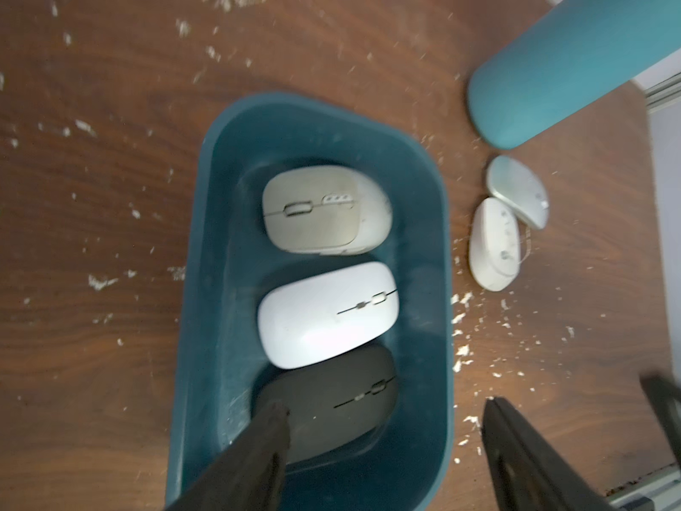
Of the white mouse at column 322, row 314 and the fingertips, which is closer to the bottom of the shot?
the fingertips

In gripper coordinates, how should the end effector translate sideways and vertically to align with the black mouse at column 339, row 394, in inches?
1.1 to the left, 3.4 down

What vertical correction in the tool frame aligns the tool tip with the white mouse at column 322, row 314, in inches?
1.4 down

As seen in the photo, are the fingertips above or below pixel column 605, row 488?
above

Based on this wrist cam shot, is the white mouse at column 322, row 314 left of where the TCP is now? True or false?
true

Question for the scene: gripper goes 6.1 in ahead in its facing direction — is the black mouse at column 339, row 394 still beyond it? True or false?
false

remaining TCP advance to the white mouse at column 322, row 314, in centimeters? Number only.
9.5

